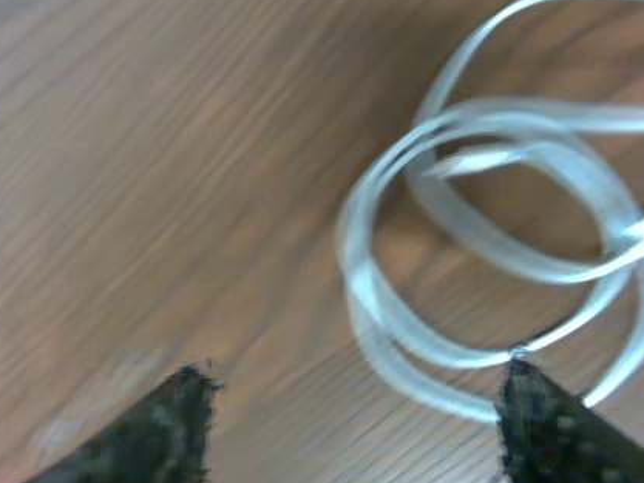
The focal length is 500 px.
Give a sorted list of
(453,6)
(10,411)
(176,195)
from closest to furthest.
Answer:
(453,6) → (176,195) → (10,411)

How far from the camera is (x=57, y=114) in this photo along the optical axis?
25.4cm

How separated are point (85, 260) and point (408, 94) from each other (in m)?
0.166

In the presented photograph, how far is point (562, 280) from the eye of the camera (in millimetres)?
167

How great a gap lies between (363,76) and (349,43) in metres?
0.016

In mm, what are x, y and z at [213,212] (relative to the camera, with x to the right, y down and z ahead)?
(-46, -13, 218)

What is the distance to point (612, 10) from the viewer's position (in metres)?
0.167

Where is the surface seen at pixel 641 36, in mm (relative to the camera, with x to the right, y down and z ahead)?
(109, -70, 163)

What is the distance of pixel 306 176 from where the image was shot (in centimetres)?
20.4

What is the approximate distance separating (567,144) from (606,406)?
8.8cm

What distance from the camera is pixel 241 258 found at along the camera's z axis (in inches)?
8.33

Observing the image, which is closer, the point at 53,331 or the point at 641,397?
the point at 641,397

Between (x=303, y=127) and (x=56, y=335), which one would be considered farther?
(x=56, y=335)

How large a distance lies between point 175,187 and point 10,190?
0.101 meters

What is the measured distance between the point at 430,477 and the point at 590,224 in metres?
0.105

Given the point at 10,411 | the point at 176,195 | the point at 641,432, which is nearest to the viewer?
the point at 641,432

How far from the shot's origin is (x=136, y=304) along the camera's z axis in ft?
0.749

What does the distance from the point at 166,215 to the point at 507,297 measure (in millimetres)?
148

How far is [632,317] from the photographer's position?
6.28 inches

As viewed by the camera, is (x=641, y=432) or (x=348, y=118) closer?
(x=641, y=432)

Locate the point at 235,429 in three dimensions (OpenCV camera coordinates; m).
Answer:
(-0.035, 0.077, 0.207)

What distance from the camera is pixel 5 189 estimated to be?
26.2 cm

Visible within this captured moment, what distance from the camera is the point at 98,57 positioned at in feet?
0.812
